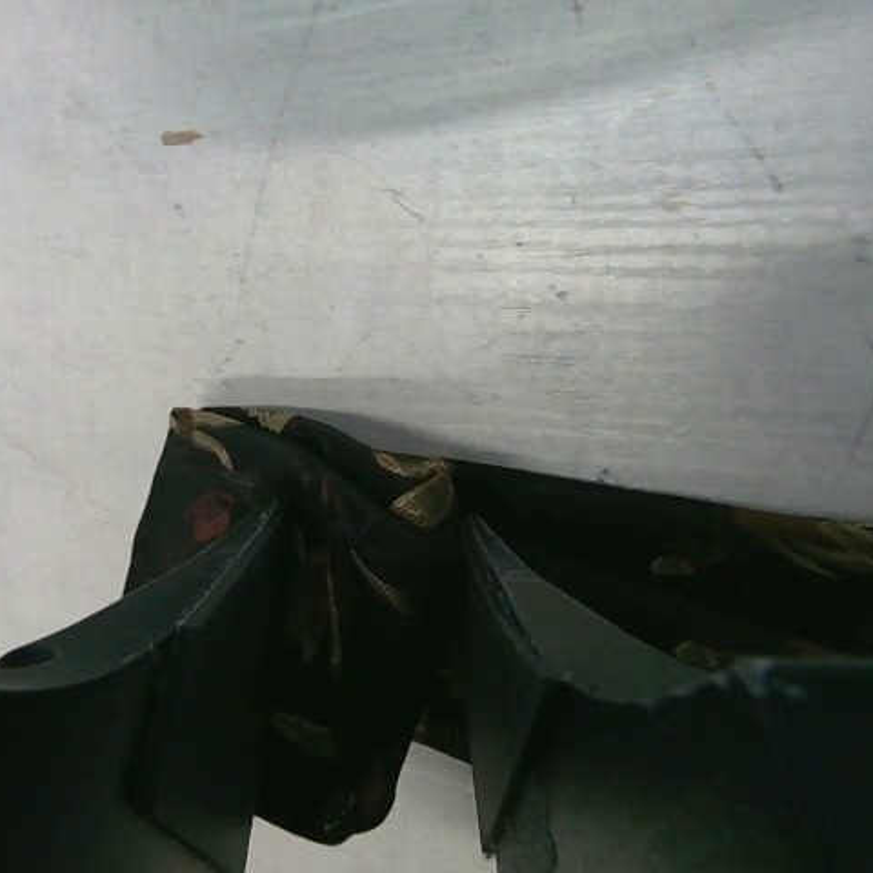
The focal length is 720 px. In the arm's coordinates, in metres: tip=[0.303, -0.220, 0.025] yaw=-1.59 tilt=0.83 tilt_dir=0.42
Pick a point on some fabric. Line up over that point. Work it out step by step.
Fabric: pixel (713, 582)
Spot straight below the gripper: (372, 526)
Offset right in the image ≈ 0.065 m
Offset up in the image ≈ -0.004 m
Image right, in the arm's axes = (cos(yaw), sin(yaw)) = (cos(-1.59), sin(-1.59)) = (-0.019, -1.000)
Image up, in the arm's axes = (-sin(yaw), cos(yaw)) = (1.000, -0.019)
Move = offset right × image right + offset up × image up = 0.065 × (-0.019, -1.000) + (-0.004) × (1.000, -0.019) = (-0.005, -0.065) m
New position = tip + move = (0.303, -0.220) + (-0.005, -0.065) = (0.298, -0.285) m
Length of the move = √((-0.005)² + (-0.065)²) = 0.065 m
Lined up to begin with (within 0.02 m)? 0.065 ≥ 0.02, so no
